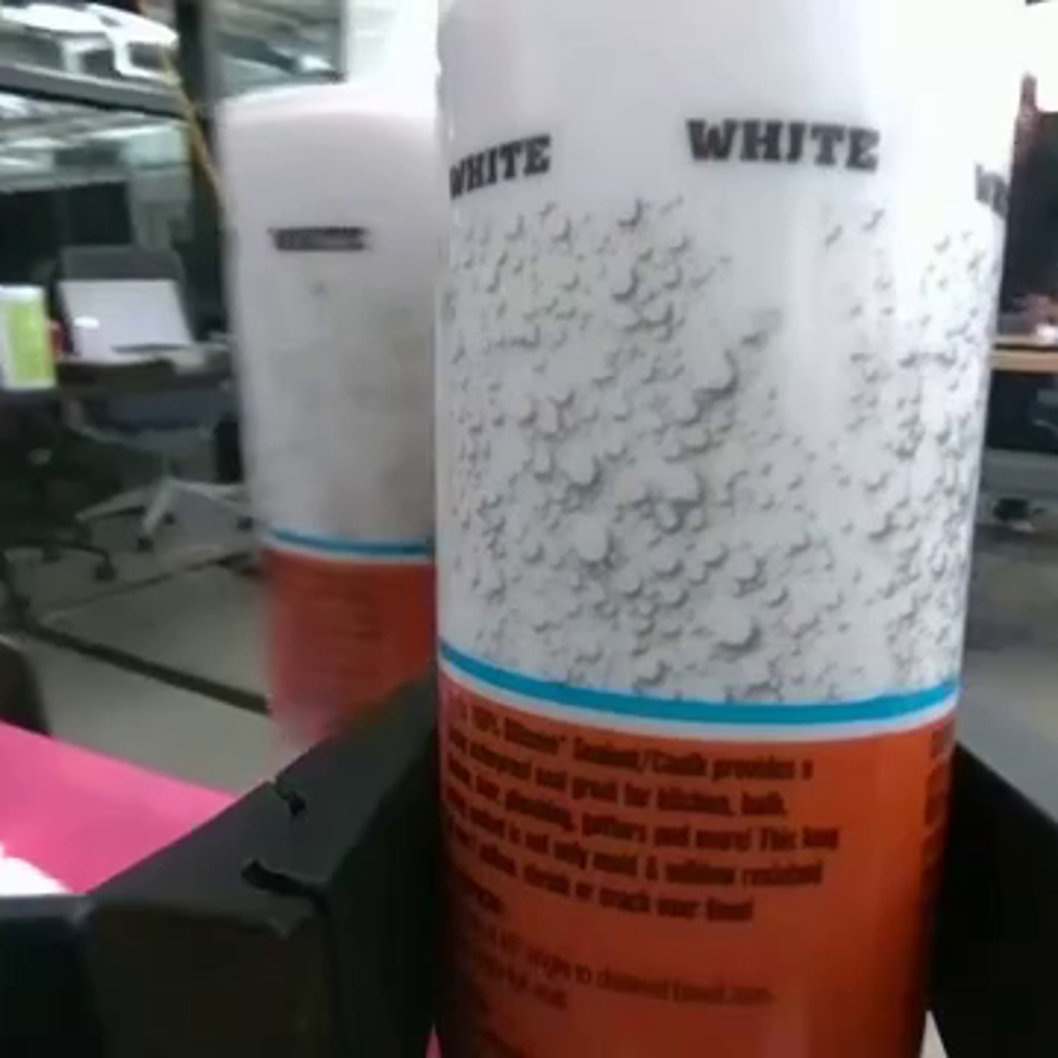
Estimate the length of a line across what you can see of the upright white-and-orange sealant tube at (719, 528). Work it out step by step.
True size: about 4.3 cm
Edge pixels: (436, 528), (971, 528)
Size in the image = 971 - 436 = 535 px
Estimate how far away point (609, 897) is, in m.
0.069
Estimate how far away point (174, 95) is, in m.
3.876
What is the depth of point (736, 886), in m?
0.068
